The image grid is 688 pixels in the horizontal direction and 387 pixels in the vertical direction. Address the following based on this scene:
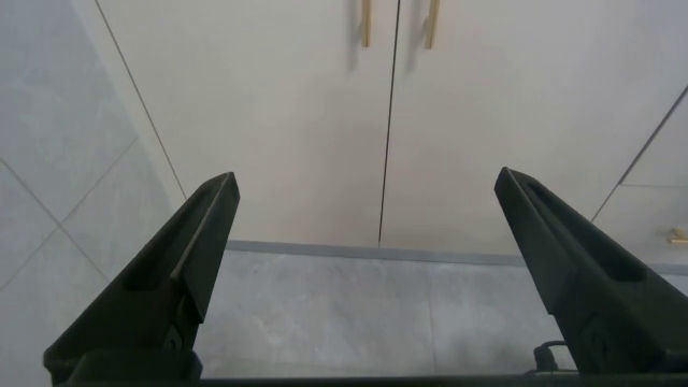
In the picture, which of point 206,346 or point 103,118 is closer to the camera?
point 103,118

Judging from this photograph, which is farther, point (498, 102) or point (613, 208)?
point (613, 208)

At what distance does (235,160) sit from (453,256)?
538mm

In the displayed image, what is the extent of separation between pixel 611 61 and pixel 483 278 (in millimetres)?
518

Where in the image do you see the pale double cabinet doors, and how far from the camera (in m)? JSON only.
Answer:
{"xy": [323, 118], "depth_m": 0.538}

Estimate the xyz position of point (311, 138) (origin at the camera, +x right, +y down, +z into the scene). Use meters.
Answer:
(-0.046, -0.102, 0.566)

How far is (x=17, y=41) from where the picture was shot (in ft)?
1.270

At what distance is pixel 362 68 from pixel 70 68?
39.0 cm

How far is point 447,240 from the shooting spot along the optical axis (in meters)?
0.715

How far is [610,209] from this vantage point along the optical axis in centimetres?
60.7

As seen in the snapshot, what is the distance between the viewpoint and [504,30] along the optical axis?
1.382 feet

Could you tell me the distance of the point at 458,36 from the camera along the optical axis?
1.419ft

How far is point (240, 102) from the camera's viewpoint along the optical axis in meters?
0.531

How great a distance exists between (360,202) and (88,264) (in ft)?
1.463

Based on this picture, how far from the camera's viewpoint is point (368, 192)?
64.2cm

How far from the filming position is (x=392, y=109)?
51.5 centimetres

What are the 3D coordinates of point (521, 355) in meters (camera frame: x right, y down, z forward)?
(0.367, 0.309, 0.685)
